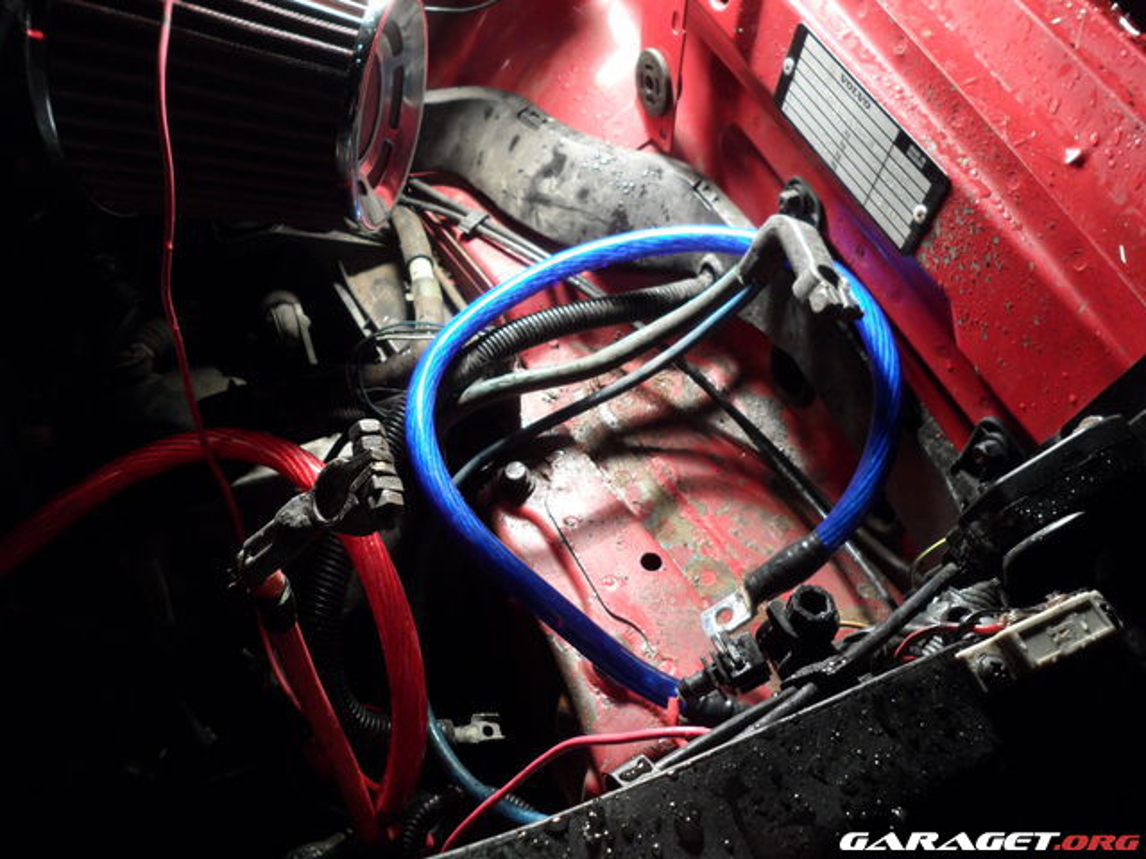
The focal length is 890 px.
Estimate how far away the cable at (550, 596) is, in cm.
50.3
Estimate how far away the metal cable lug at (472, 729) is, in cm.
69.0
